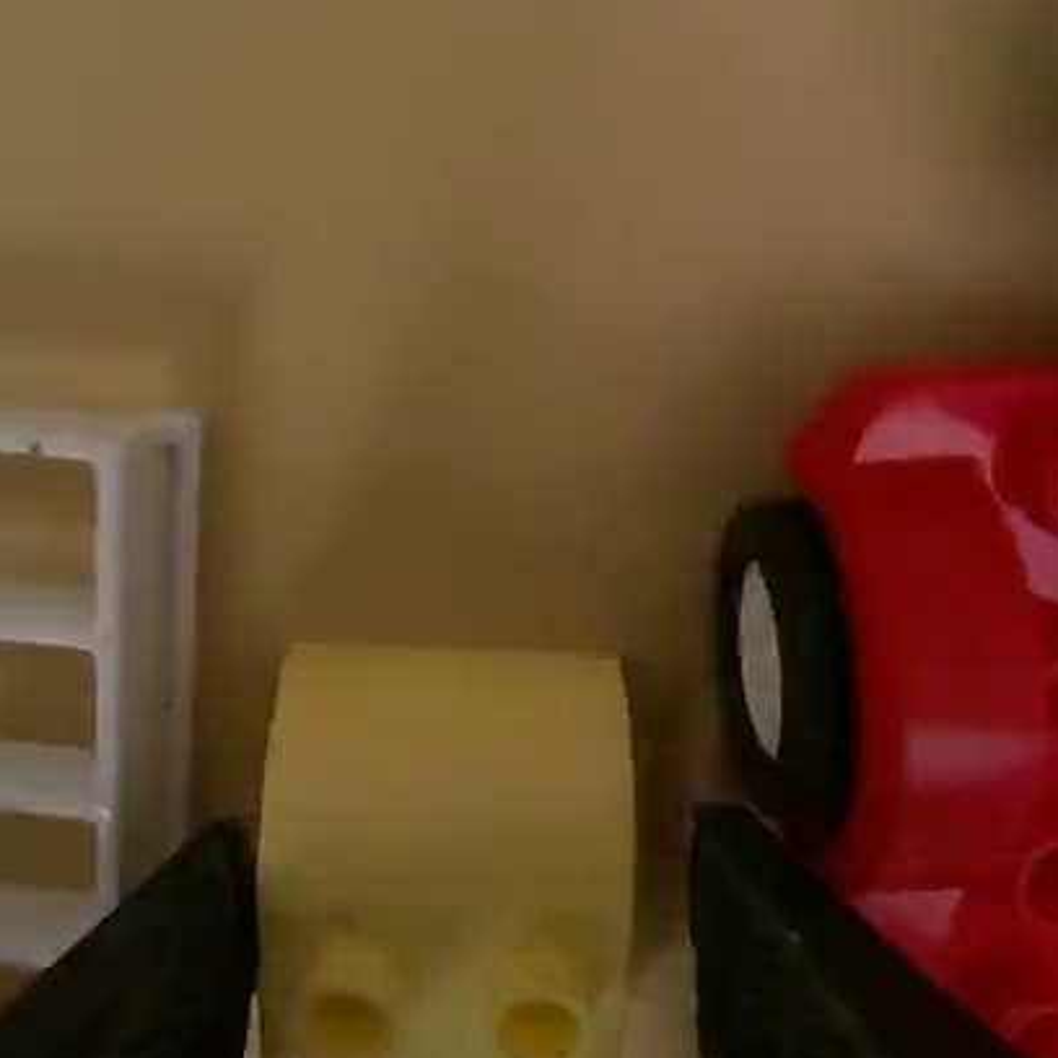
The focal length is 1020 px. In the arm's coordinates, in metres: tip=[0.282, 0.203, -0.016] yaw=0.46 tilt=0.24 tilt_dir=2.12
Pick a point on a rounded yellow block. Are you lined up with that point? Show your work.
Rounded yellow block: at (444, 763)
Going straight down, the gripper lands at: (478, 867)
Gap right in the image ~ -0.002 m
Gap up in the image ~ 0.016 m
Image right, in the arm's axes = (cos(yaw), sin(yaw)) = (cos(0.46), sin(0.46)) = (0.896, 0.444)
Image up, in the arm's axes = (-sin(yaw), cos(yaw)) = (-0.444, 0.896)
Move = gap right * image right + gap up * image up = -0.002 * (0.896, 0.444) + 0.016 * (-0.444, 0.896) = (-0.009, 0.013) m
New position = tip + move = (0.282, 0.203) + (-0.009, 0.013) = (0.273, 0.216) m
Length of the move = sqrt((-0.009)**2 + 0.013**2) = 0.016 m
Lined up (within 0.02 m)? 0.016 < 0.02, so yes
